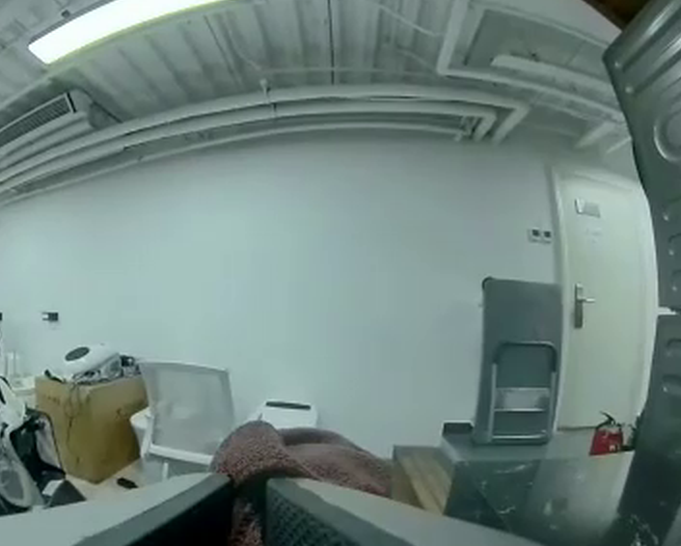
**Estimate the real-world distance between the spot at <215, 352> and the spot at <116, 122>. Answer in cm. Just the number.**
231

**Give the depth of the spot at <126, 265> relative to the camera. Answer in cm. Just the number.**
210

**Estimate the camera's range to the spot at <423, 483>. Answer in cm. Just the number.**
146

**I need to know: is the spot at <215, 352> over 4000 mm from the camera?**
Nope.

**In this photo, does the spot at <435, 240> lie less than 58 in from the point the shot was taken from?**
Nope.

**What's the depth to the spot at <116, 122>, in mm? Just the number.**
2101

